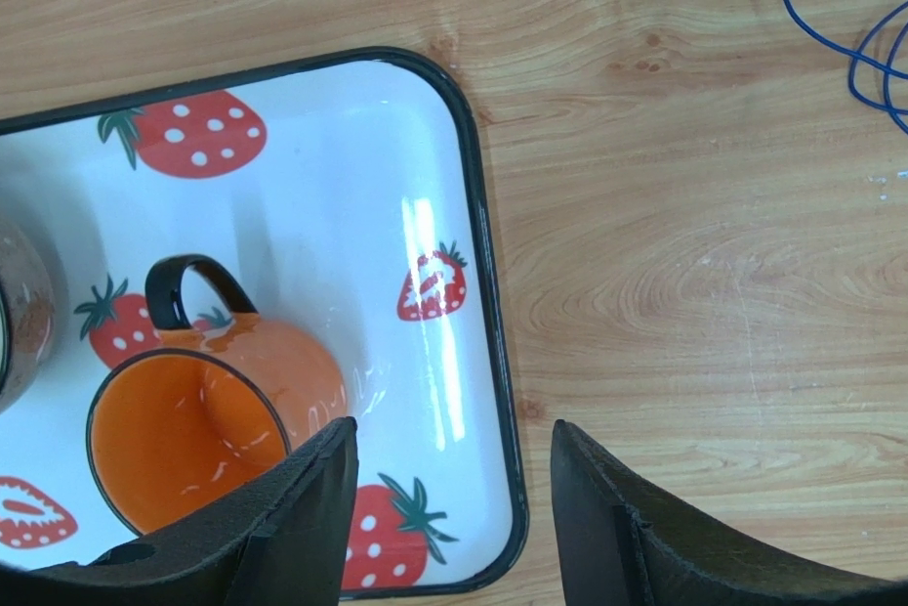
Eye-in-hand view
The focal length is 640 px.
jaw tip to the orange mug at pixel 216,402 distance	8 inches
the strawberry-print tray at pixel 294,169 depth value	12 inches
the strawberry-print tray at pixel 294,169 sideways distance from gripper	left by 3 inches
